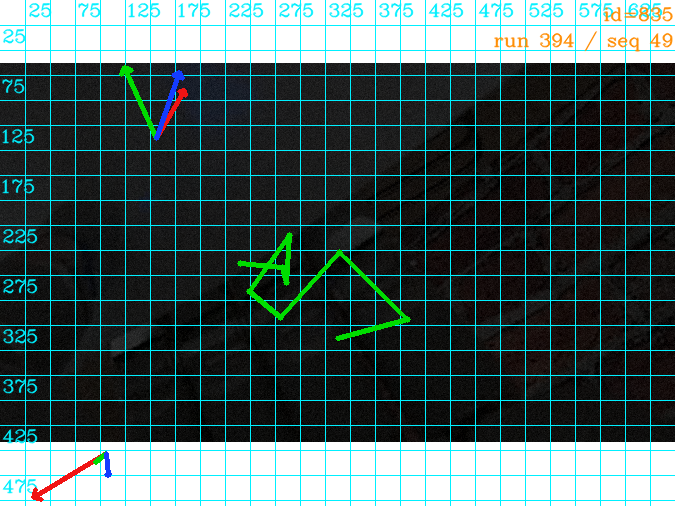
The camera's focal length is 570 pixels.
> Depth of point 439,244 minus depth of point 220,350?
Point 439,244 is farther by 59.0 cm.
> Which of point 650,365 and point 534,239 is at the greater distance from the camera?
Point 534,239 is deeper.
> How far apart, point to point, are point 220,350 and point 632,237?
Around 54.1 cm.
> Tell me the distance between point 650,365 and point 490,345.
Close to 13.6 cm.
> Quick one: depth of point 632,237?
58.2 cm or so.
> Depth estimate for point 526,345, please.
It's 61.3 cm away.
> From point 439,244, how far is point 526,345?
Straight line: 14.8 cm.
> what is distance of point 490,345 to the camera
Somewhere near 63.6 cm.
